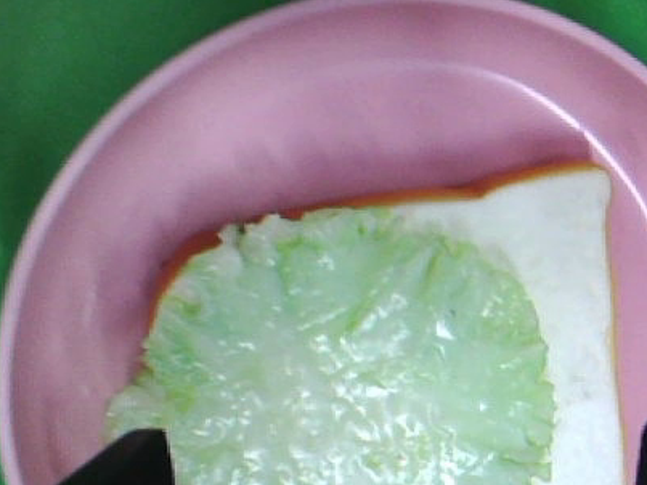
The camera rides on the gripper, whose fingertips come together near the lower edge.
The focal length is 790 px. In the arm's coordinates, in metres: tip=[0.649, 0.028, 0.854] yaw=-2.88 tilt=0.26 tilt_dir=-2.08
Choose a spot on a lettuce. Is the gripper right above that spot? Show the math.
Lettuce: at (352, 419)
Spot straight below the gripper: (336, 337)
Error right in the image ≈ 0.005 m
Error up in the image ≈ -0.024 m
Image right, in the arm's axes = (cos(yaw), sin(yaw)) = (cos(-2.88), sin(-2.88)) = (-0.966, -0.259)
Image up, in the arm's axes = (-sin(yaw), cos(yaw)) = (0.259, -0.966)
Move = error right * image right + error up * image up = 0.005 * (-0.966, -0.259) + (-0.024) * (0.259, -0.966) = (-0.011, 0.022) m
Target = tip + move = (0.649, 0.028) + (-0.011, 0.022) = (0.638, 0.050) m
Length of the move = sqrt((-0.011)^2 + 0.022^2) = 0.025 m
Lined up (within 0.02 m)? 0.025 >= 0.02, so no
